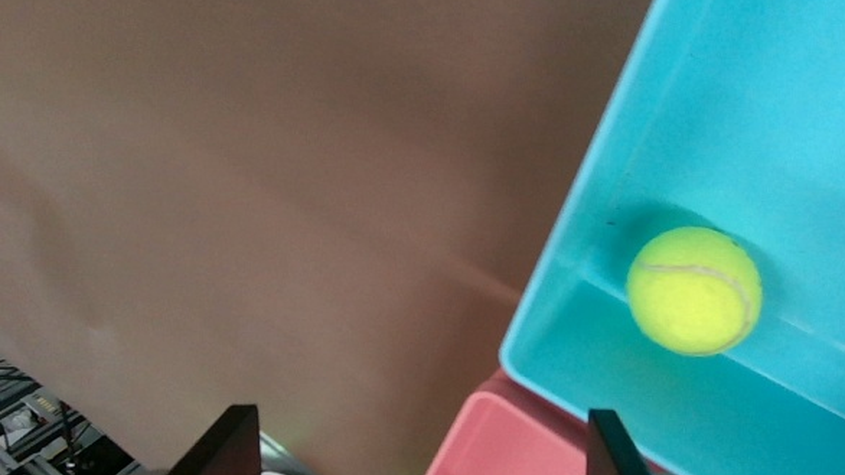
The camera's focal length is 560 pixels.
Prompt: To point the jaws dead-on at the tennis ball near (x=694, y=280), how much should they move horizontally and vertically in the tool frame in centimeters? Use signs: + is right and down.
Response: +13.6, -0.9

Prompt: Please report the left/right offset of the blue bin near (x=764, y=117) from the gripper. (Unit: centimeters) Positive means right.
Response: +17.2

Prompt: If the hand keeps moving straight where it points, how far until the fingertips are level with the blue bin near (x=764, y=117) in centimeters?
Response: 14.2

